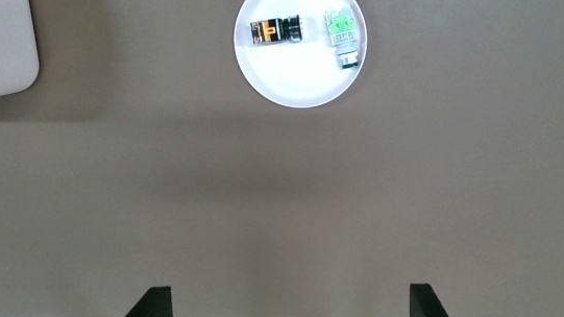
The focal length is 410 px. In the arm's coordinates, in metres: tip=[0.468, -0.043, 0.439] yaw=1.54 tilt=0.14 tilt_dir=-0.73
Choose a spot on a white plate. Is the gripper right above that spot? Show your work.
White plate: at (297, 75)
Going straight down, the gripper lands at: (334, 118)
Gap right in the image ~ -0.053 m
Gap up in the image ~ 0.063 m
Image right, in the arm's axes = (cos(yaw), sin(yaw)) = (cos(1.54), sin(1.54)) = (0.031, 1.000)
Image up, in the arm's axes = (-sin(yaw), cos(yaw)) = (-1.000, 0.031)
Move = gap right * image right + gap up * image up = -0.053 * (0.031, 1.000) + 0.063 * (-1.000, 0.031) = (-0.065, -0.051) m
New position = tip + move = (0.468, -0.043) + (-0.065, -0.051) = (0.403, -0.094) m
Distance to move = sqrt((-0.065)**2 + (-0.051)**2) = 0.083 m
Lined up (within 0.02 m)? 0.083 >= 0.02, so no
